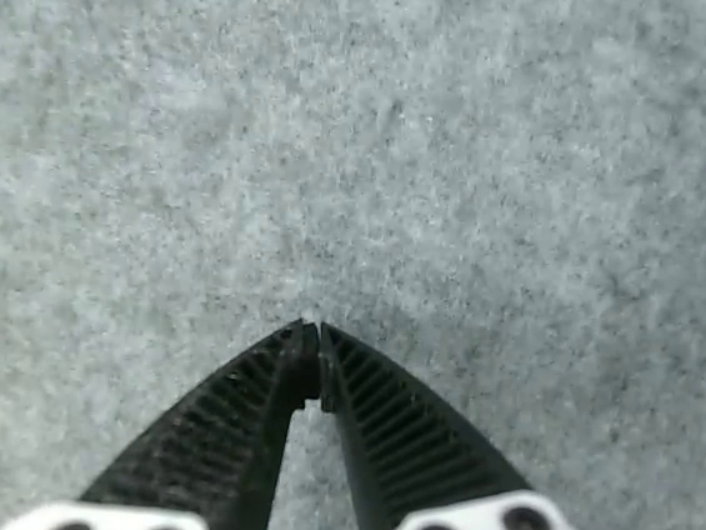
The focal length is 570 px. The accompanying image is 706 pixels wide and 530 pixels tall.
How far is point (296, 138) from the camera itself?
140 millimetres

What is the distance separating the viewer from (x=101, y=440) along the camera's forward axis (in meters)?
0.139

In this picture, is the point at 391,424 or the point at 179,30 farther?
the point at 179,30

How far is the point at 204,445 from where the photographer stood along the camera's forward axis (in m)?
0.093

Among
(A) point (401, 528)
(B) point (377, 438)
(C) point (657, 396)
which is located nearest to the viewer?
(A) point (401, 528)

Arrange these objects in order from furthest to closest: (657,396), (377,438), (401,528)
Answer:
(657,396) > (377,438) > (401,528)

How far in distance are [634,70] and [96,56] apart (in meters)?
0.132

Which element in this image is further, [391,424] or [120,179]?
[120,179]

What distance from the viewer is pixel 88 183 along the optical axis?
14.1cm

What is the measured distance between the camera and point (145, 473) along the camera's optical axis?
0.087 meters

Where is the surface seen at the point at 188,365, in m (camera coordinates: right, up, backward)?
(-0.040, -0.025, -0.139)

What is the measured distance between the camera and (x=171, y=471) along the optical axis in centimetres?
8.7

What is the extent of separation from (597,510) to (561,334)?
0.042 meters

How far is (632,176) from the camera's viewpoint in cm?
13.6

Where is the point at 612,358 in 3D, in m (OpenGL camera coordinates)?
(0.061, -0.022, -0.135)

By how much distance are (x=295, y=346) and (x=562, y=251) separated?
0.222ft

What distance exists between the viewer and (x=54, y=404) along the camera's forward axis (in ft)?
0.457

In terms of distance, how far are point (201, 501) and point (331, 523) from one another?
6.2cm

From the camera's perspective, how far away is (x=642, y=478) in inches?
5.24

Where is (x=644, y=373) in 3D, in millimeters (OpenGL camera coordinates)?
(68, -25, -134)

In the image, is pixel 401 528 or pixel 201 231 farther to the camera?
pixel 201 231
